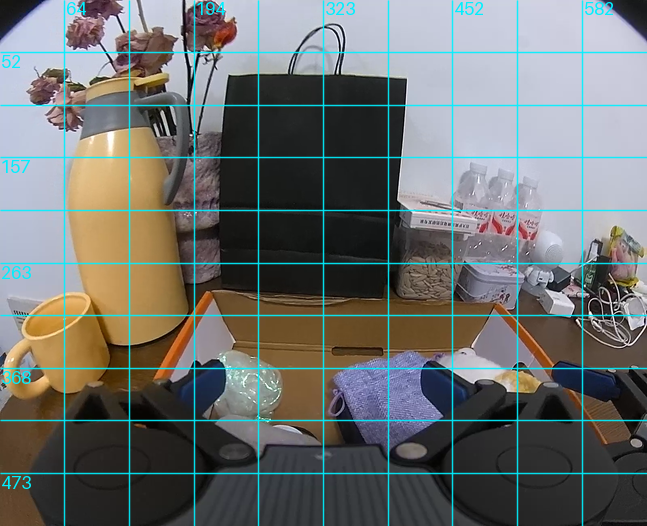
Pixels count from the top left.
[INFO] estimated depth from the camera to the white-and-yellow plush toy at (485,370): 0.233 m
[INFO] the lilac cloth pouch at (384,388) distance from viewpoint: 0.240 m
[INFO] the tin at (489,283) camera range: 0.425 m
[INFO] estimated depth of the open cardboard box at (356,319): 0.319 m
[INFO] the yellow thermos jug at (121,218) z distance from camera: 0.255 m
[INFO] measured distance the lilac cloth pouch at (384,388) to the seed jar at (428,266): 0.249 m
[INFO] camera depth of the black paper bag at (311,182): 0.392 m
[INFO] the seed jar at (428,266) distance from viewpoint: 0.432 m
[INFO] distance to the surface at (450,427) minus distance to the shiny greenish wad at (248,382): -0.151 m
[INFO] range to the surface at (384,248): 0.424 m
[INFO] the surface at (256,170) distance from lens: 0.387 m
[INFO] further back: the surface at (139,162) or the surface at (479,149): The surface at (479,149)
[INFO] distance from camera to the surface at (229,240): 0.429 m
